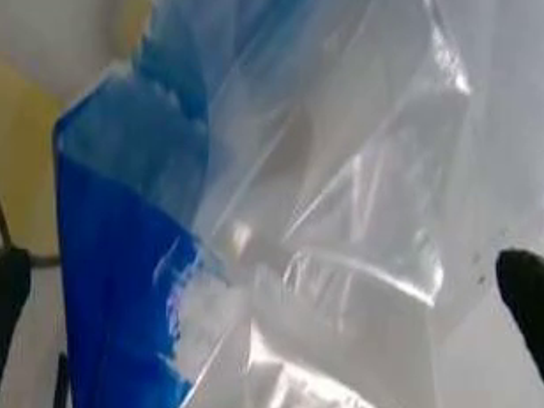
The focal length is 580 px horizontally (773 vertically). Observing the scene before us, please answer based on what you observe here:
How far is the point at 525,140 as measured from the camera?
259 mm

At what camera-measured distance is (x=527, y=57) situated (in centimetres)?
25.5

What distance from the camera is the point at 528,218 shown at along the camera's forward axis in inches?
10.38

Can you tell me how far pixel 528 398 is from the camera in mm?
283
